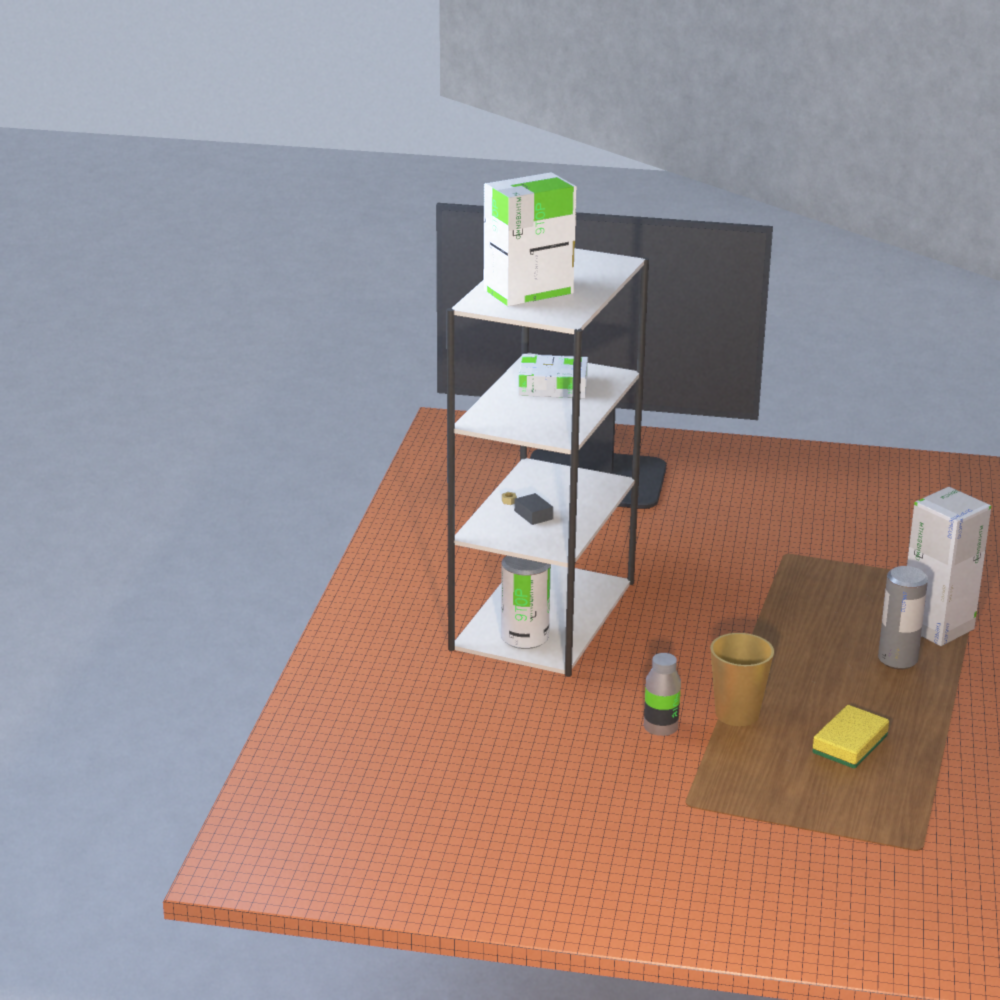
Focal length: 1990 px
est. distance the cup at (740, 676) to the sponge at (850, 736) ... 15 centimeters
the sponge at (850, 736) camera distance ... 249 centimeters
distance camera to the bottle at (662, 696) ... 250 centimeters
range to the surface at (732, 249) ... 294 centimeters
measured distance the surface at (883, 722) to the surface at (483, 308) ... 73 centimeters
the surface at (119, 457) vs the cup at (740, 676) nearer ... the cup at (740, 676)
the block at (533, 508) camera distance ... 267 centimeters
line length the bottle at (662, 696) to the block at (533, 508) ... 33 centimeters
